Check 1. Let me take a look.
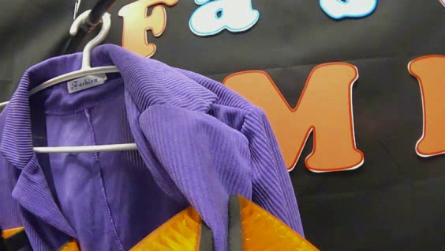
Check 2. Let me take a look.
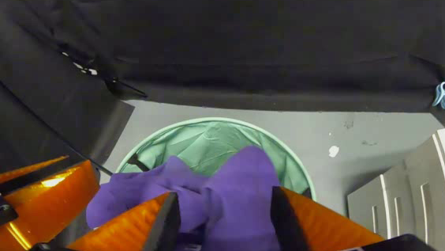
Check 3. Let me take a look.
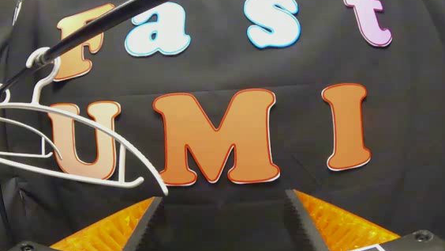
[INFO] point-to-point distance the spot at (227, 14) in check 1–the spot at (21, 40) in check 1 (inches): 35.1
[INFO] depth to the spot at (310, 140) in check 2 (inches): 39.3
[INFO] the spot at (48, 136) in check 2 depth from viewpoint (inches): 37.4
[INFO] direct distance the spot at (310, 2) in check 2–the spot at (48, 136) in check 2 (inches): 46.5
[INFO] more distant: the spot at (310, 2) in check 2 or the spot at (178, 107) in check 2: spot at (178, 107) in check 2
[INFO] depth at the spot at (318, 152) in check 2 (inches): 38.1
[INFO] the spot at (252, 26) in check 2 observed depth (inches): 27.9
